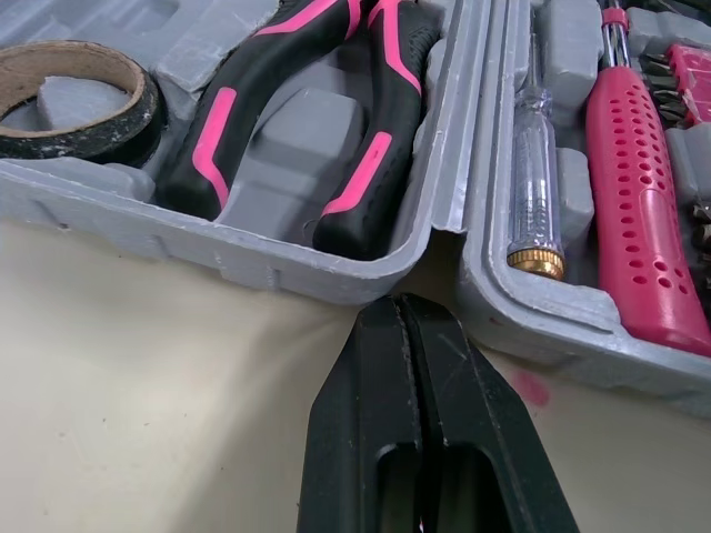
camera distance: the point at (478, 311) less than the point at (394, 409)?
no
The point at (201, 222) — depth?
80 millimeters
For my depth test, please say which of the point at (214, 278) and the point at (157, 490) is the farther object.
the point at (214, 278)
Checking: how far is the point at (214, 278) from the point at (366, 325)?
39 millimeters
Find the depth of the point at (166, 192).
90 millimeters
